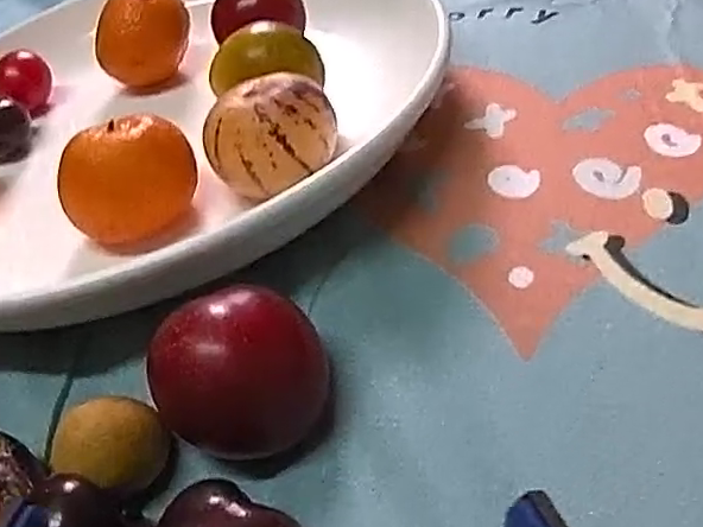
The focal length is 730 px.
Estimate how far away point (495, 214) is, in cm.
20.9
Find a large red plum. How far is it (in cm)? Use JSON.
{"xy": [239, 370], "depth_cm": 15.4}
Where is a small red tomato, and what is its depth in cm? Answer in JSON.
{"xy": [23, 80], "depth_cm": 31.5}
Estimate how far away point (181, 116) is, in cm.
29.1
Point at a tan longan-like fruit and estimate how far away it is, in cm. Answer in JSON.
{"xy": [108, 448], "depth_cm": 16.2}
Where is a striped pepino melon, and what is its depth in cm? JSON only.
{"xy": [272, 127], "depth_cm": 20.6}
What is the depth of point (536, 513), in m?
0.101
